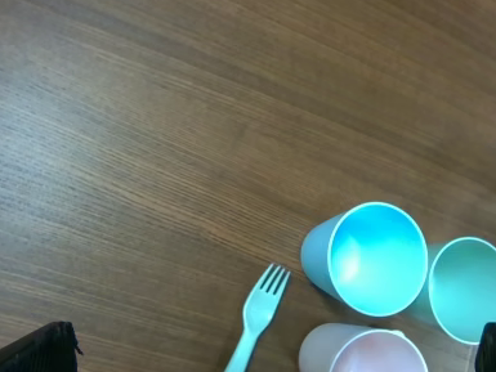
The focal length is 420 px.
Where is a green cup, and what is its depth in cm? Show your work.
Location: (465, 299)
Endpoints: (451, 336), (483, 241)
Apparent size = sqrt((483 - 451)**2 + (336 - 241)**2) = 100 px
Actual size ~ 7.4 cm
Distance from the camera = focal length * actual size / apparent size = 420 * 7.4 / 100 = 31.1 cm
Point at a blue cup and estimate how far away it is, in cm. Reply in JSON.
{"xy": [365, 247], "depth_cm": 35.2}
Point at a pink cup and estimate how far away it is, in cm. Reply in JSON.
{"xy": [362, 366], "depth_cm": 29.2}
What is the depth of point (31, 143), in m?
0.305
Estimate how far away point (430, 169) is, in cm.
40.1
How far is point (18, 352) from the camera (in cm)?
7.6
